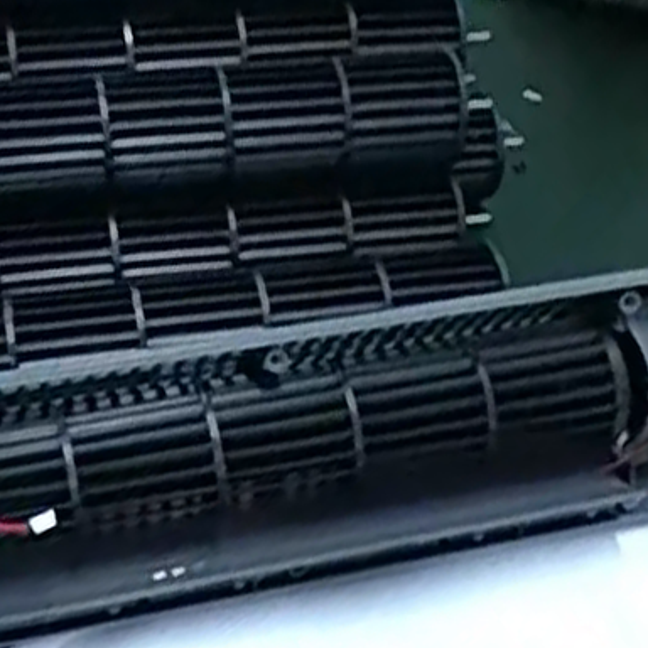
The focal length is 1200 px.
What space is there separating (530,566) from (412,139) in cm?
16.2

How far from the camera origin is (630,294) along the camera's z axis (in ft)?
1.270

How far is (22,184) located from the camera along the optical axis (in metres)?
0.416

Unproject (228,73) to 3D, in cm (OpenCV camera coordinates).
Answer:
(-3.5, -9.2, 44.1)

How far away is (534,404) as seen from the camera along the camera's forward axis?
1.260 ft

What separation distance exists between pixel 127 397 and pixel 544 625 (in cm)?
14.8

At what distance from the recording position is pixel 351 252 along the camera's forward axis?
1.463ft

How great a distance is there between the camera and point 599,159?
1.830 feet

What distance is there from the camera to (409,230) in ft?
1.485

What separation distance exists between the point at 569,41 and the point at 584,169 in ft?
0.290

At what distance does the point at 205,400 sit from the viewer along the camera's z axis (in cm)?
36.4

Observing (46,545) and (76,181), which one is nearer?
(46,545)

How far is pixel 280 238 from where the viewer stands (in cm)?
43.9

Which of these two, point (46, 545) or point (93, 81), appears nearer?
point (46, 545)

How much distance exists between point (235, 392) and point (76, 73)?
138 millimetres

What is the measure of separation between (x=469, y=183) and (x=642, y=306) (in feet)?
0.387

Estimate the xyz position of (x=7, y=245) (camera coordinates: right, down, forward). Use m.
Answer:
(-0.113, -0.028, 0.421)

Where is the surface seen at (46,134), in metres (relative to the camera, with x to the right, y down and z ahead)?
(-0.096, -0.066, 0.411)

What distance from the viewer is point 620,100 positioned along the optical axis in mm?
585
